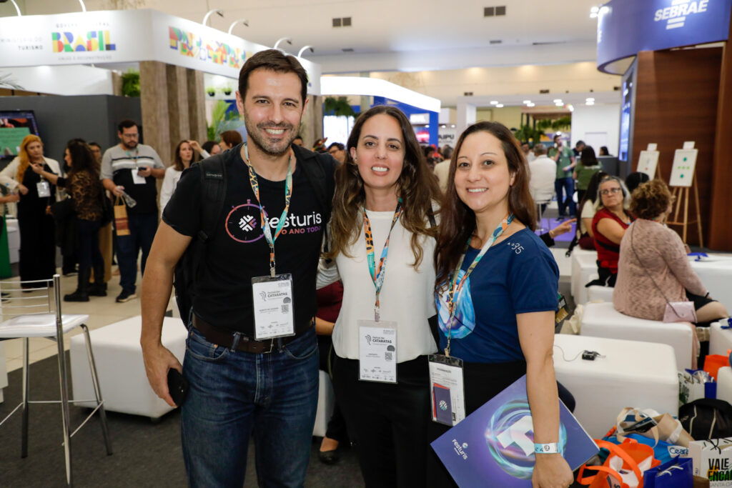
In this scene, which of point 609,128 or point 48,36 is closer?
point 48,36

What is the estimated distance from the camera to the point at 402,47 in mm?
15391

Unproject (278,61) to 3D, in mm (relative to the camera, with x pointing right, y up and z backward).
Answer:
(-234, 487, -1525)

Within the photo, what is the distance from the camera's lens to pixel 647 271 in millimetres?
3443

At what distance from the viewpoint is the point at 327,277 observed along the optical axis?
1856mm

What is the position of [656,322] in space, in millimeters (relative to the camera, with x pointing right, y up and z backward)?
(1725, -467, -3387)

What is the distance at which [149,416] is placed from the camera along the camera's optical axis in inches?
122

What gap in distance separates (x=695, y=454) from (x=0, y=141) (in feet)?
36.7

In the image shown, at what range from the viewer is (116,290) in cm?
623

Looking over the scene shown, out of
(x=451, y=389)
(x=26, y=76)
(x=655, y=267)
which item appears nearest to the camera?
(x=451, y=389)

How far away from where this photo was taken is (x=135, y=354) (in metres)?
3.08

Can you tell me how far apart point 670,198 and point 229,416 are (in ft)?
9.80

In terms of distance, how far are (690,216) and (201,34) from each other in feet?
24.9

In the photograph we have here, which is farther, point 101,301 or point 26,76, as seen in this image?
point 26,76

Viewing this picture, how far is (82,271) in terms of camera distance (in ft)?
18.9

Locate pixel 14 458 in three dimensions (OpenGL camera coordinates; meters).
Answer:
(-1.69, -1.03, -2.75)

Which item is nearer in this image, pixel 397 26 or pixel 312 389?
pixel 312 389

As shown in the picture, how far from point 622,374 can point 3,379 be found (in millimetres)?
3347

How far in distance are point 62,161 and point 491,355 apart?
34.9ft

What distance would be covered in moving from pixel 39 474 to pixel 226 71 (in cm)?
733

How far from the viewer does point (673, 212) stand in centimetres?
868

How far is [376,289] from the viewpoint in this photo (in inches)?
65.6

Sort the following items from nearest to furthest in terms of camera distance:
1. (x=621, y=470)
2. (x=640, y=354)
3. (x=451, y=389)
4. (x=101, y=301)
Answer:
(x=451, y=389) → (x=621, y=470) → (x=640, y=354) → (x=101, y=301)
